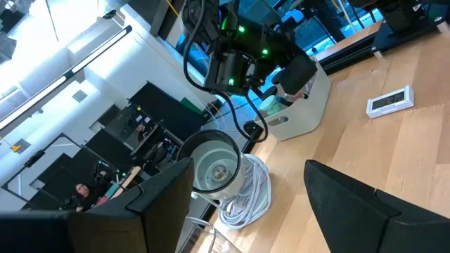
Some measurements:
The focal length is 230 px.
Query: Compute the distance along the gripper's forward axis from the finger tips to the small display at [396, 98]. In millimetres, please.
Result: 253mm.
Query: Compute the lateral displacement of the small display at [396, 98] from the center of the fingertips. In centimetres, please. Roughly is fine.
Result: 25cm to the right.
